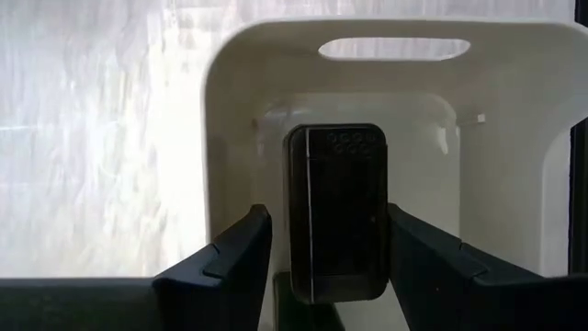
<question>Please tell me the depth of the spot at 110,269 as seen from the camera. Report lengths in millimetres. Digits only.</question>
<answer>173</answer>
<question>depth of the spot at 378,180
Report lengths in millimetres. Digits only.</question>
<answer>97</answer>
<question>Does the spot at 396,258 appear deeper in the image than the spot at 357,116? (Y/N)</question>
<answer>N</answer>
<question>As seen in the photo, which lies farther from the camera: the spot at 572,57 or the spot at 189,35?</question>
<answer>spot at 189,35</answer>
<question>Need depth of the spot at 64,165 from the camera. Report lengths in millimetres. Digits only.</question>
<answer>168</answer>
